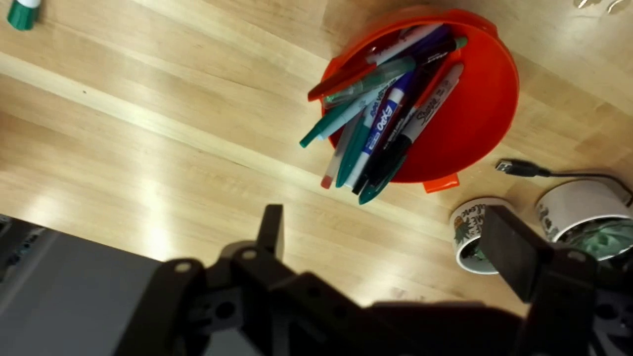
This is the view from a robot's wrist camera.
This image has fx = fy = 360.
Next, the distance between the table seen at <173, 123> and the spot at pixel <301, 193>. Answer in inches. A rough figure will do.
6

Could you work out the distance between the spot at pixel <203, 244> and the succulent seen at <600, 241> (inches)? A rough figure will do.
19

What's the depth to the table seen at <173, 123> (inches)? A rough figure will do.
15

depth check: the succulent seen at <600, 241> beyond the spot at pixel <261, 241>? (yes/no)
Yes.

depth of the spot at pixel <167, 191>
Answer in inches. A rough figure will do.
18

